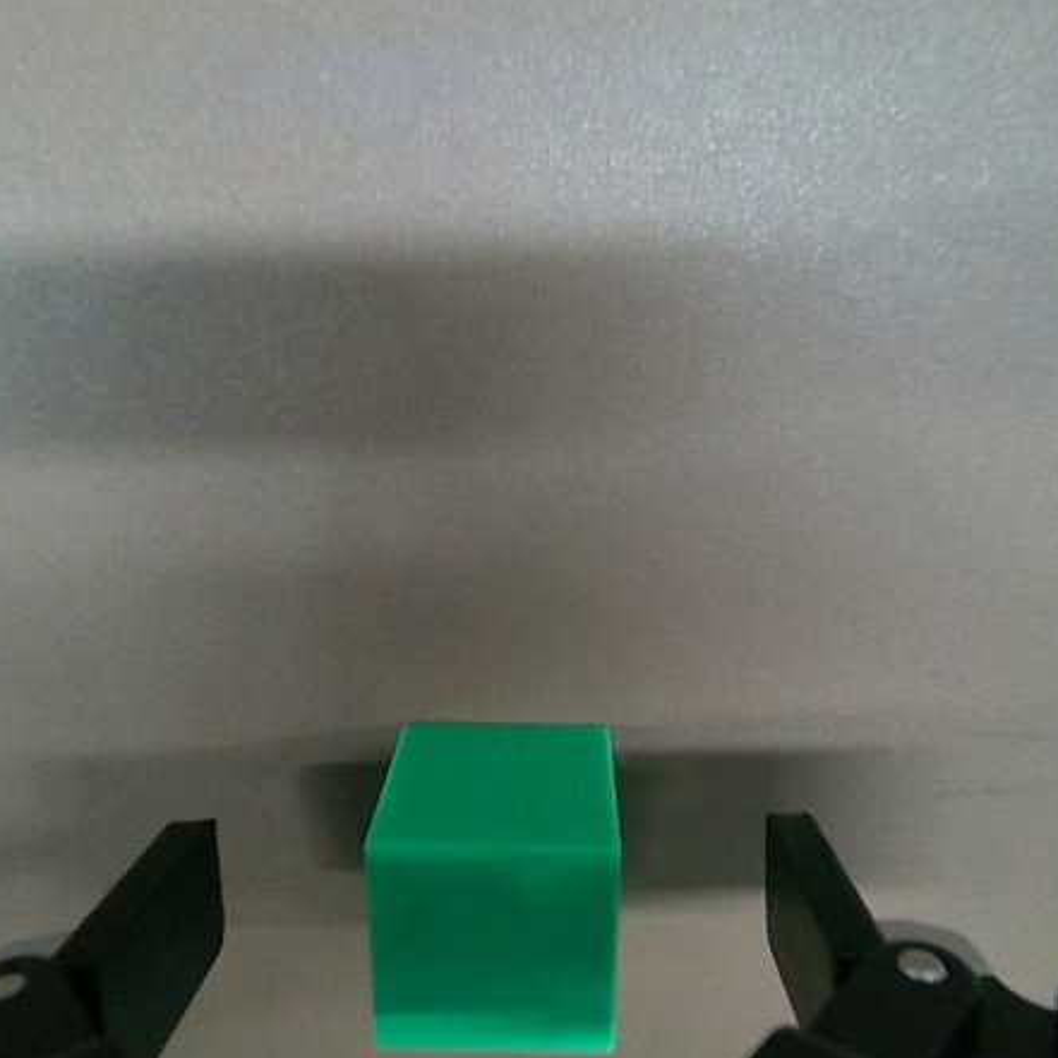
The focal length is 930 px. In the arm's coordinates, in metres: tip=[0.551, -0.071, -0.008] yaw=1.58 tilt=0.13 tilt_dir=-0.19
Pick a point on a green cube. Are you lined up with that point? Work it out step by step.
Green cube: at (493, 850)
Where the gripper would land: (494, 833)
Offset right in the picture ≈ 0.003 m
Offset up in the picture ≈ 0.021 m
Picture right, in the arm's axes = (cos(yaw), sin(yaw)) = (cos(1.58), sin(1.58)) = (-0.009, 1.000)
Picture up, in the arm's axes = (-sin(yaw), cos(yaw)) = (-1.000, -0.009)
Move = offset right × picture right + offset up × picture up = 0.003 × (-0.009, 1.000) + 0.021 × (-1.000, -0.009) = (-0.021, 0.003) m
New position = tip + move = (0.551, -0.071) + (-0.021, 0.003) = (0.530, -0.068) m
Distance to move = √((-0.021)² + 0.003²) = 0.021 m
Lined up (within 0.02 m)? 0.021 ≥ 0.02, so no
